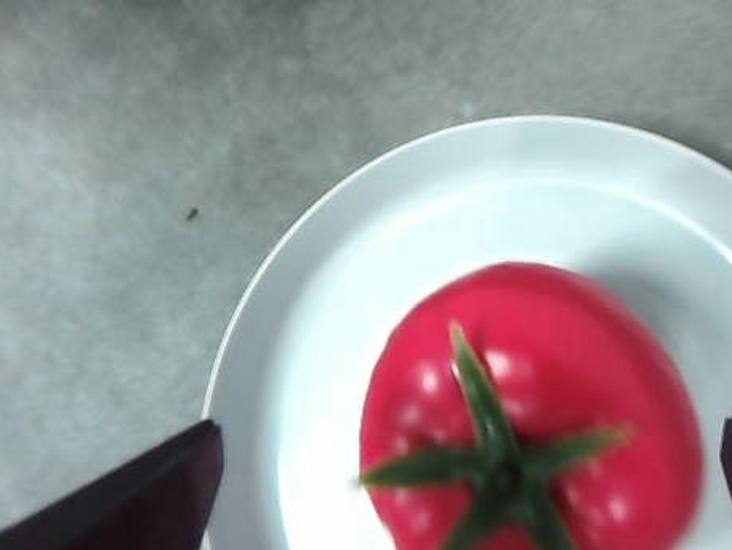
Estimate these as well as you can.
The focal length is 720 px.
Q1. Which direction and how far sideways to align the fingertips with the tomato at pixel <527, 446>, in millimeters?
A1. Right 10 mm.

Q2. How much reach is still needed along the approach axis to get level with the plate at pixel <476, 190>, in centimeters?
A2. 11.0 cm.

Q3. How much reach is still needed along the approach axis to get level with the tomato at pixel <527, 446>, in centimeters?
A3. 1.7 cm.

